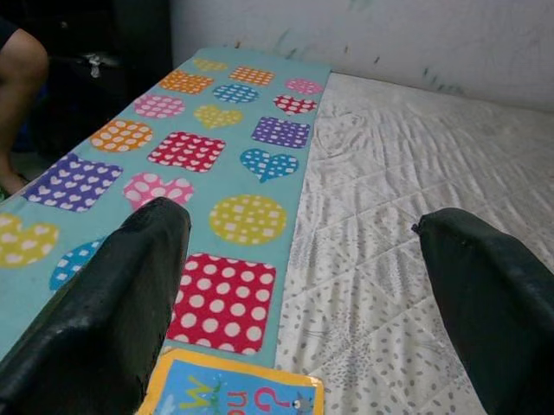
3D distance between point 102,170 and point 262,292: 41.1 cm
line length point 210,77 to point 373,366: 95.9 cm
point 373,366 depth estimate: 42.7 cm
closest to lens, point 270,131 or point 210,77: Point 270,131
